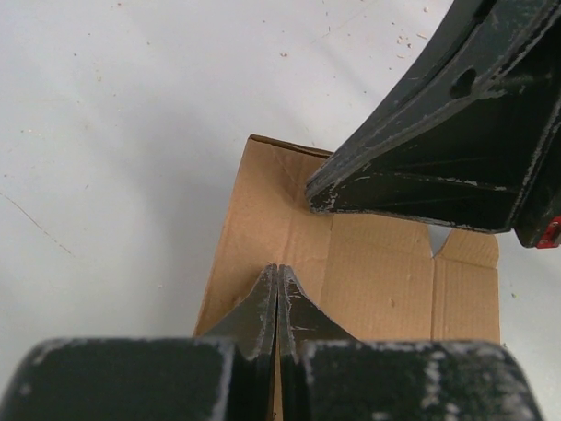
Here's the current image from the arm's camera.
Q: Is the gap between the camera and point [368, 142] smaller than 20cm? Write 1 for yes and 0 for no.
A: 1
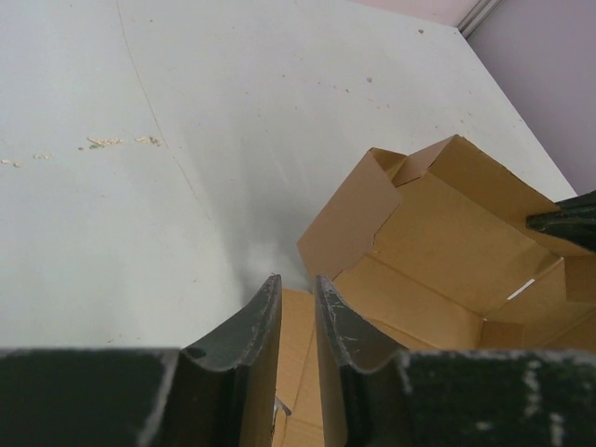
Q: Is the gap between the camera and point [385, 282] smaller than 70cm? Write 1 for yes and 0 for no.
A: 1
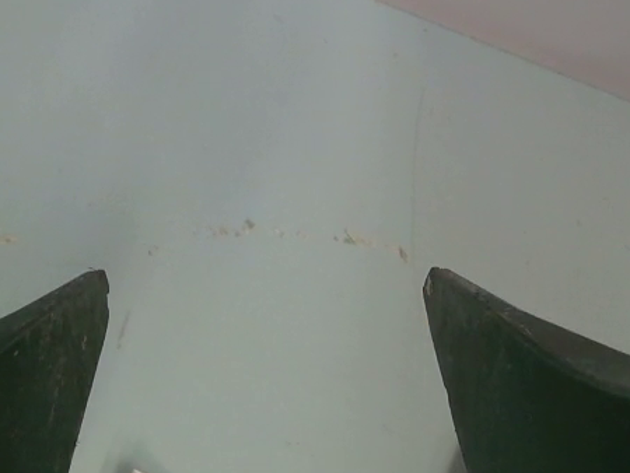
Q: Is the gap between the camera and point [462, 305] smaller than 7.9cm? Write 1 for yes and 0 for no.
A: 0
